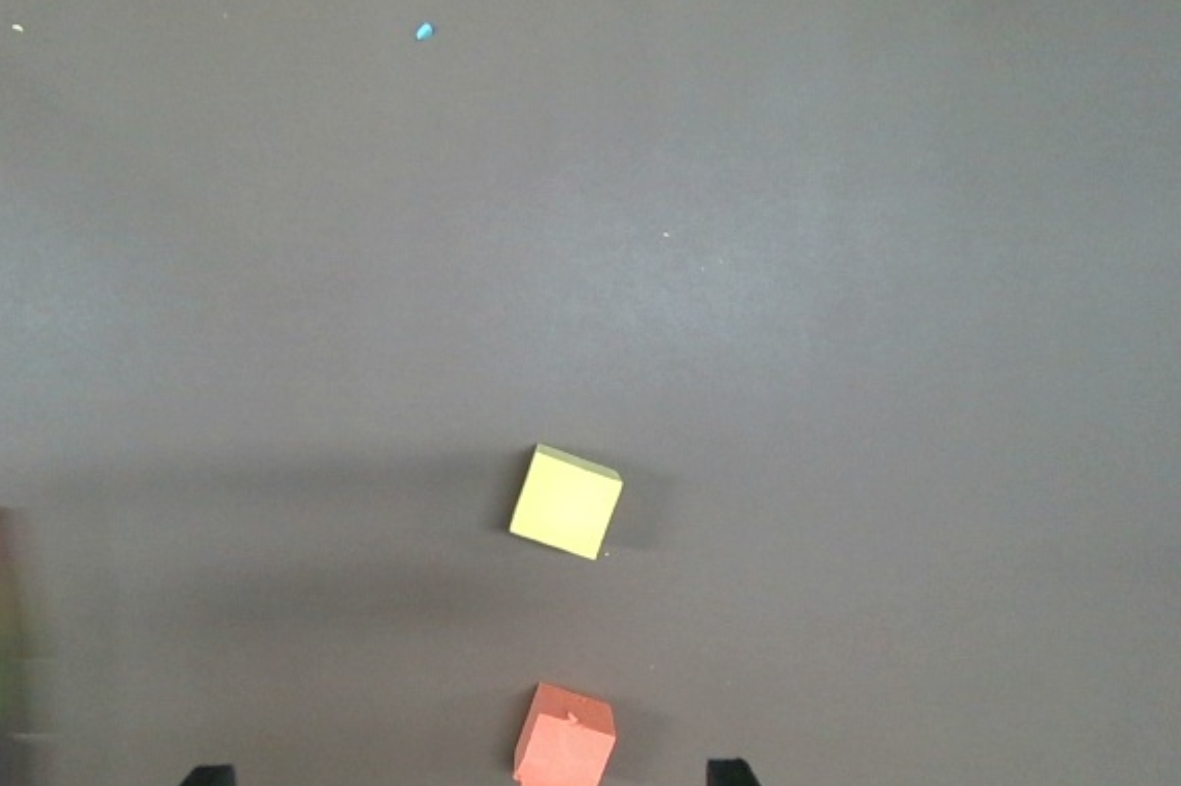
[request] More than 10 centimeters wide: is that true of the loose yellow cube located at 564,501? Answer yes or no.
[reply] No
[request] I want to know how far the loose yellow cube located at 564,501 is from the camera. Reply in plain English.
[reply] The loose yellow cube located at 564,501 appears at a camera distance of 54.4 centimeters.
